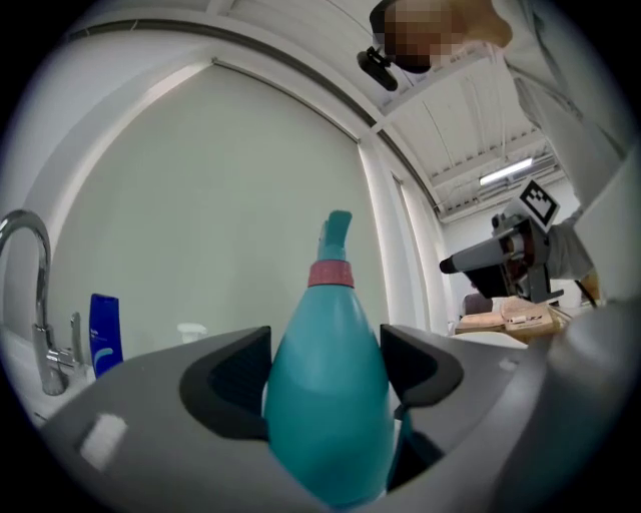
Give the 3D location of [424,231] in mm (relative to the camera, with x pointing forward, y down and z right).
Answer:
(1628, -275, 1231)

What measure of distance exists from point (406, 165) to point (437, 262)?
1.386m

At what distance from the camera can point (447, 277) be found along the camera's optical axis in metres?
1.822

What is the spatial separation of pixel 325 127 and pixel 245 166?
37.85 inches

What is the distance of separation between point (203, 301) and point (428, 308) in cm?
188.4

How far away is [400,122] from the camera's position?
1.340 m

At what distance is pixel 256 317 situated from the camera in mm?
410

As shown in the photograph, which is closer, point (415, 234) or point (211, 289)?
point (211, 289)

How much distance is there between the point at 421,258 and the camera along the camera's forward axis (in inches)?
62.69

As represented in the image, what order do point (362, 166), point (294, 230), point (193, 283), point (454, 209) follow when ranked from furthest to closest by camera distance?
1. point (454, 209)
2. point (362, 166)
3. point (294, 230)
4. point (193, 283)

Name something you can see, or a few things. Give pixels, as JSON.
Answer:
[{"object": "spray bottle", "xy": [327, 386]}]

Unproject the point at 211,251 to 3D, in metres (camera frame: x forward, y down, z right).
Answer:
(0.377, -0.007, -0.319)

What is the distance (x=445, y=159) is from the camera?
1733 mm

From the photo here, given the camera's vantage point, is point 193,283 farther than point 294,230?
No

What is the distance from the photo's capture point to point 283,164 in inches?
25.67

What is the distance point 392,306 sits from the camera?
35.19 inches

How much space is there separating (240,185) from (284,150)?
36.5 cm

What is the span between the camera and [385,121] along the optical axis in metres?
1.226
